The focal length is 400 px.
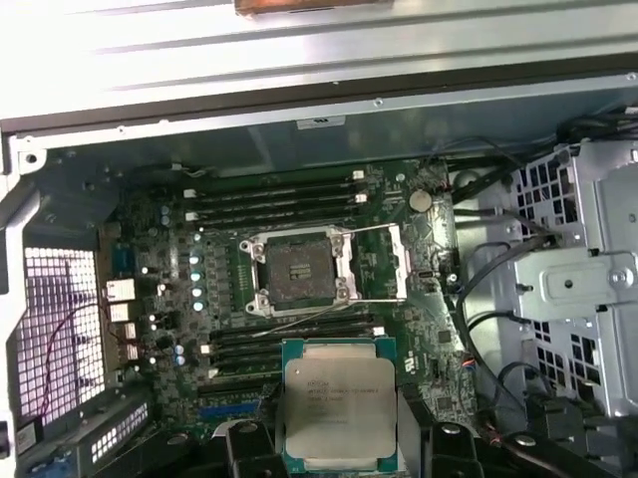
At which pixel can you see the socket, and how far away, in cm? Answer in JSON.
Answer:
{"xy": [297, 269], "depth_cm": 35.2}

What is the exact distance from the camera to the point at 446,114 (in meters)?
0.241

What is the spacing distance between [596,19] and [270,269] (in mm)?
400

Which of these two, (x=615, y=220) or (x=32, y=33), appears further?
(x=32, y=33)

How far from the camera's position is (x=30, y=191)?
0.721ft

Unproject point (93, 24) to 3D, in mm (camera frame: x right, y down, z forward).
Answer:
(-222, -217, 388)

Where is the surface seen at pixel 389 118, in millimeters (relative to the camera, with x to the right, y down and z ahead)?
(45, -78, 246)

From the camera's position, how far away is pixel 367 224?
14.05 inches

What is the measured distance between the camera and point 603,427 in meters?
0.271

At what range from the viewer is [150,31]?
387mm

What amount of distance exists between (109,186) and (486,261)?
1.081 ft

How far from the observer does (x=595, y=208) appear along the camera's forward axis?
277 mm

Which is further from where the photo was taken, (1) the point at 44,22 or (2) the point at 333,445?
(1) the point at 44,22

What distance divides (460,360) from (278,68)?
1.060ft

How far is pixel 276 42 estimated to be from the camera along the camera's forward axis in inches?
15.21

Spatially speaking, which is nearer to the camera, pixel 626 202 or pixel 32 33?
pixel 626 202

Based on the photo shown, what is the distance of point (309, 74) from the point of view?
0.384m

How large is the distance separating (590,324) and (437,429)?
0.770 feet
